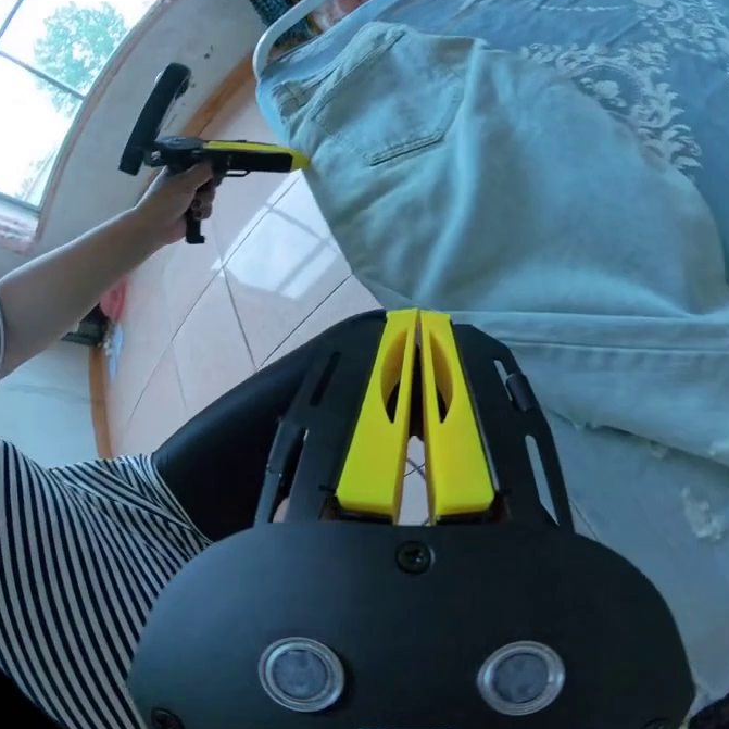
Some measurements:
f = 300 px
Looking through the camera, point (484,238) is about three hundred thirty-four millimetres away.
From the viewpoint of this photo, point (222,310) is one thousand nine hundred fifty-nine millimetres away.
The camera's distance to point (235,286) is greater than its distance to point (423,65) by one thousand five hundred twenty-nine millimetres.
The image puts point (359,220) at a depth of four hundred thirty-two millimetres.
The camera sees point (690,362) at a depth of one hundred ninety-nine millimetres.
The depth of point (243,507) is four hundred forty-seven millimetres.
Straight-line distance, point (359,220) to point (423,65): three hundred thirty-two millimetres.
